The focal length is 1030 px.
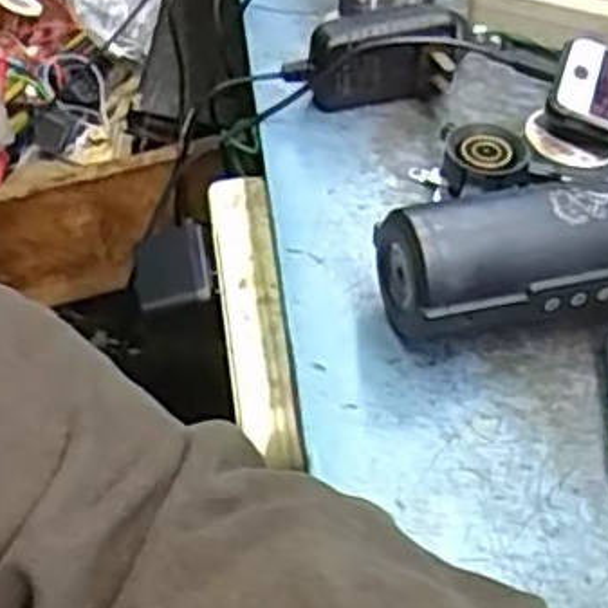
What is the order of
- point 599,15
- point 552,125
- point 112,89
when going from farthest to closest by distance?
point 112,89 → point 599,15 → point 552,125

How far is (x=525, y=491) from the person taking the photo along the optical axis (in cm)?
36.1

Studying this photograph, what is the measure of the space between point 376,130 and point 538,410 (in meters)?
0.187

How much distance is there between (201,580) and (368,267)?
0.713 feet

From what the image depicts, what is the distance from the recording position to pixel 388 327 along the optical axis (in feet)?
1.367

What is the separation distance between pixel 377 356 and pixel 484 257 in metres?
0.058

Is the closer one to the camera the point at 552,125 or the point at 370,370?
the point at 370,370

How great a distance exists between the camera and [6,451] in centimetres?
28.7

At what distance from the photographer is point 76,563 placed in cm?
26.2

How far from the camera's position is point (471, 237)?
1.276ft

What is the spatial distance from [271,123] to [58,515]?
0.293 meters

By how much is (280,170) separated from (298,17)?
4.75 inches

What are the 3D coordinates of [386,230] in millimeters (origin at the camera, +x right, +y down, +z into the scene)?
(33, -28, 407)

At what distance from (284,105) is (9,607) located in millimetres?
319

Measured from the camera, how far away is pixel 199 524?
0.868ft

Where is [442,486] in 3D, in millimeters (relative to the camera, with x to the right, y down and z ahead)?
(50, 65, 362)

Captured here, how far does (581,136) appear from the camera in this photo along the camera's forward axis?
0.478 meters

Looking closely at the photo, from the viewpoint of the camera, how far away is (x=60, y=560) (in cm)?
26.1

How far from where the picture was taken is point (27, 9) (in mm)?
876

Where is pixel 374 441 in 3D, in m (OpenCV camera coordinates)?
(0.026, 0.051, 0.374)

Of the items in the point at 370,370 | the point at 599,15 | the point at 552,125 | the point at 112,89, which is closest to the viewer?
the point at 370,370

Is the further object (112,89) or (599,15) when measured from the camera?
(112,89)
